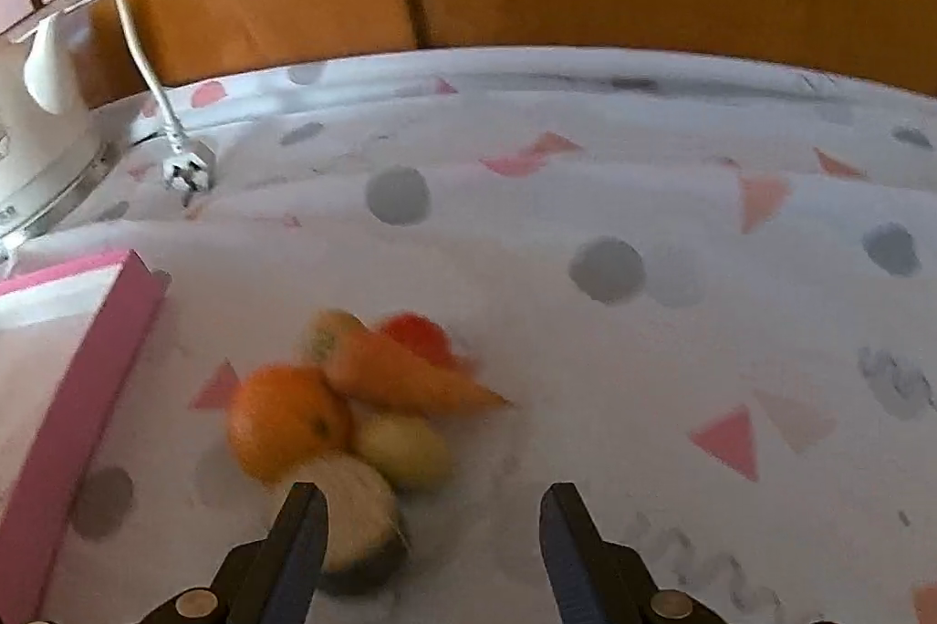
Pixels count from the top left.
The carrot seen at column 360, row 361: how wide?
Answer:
1.8 cm
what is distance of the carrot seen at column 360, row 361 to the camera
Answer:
15.7 cm
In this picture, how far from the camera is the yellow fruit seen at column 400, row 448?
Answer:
15.6 cm
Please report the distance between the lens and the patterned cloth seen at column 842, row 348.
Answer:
16.8 cm
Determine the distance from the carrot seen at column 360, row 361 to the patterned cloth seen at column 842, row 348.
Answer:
17.3 cm
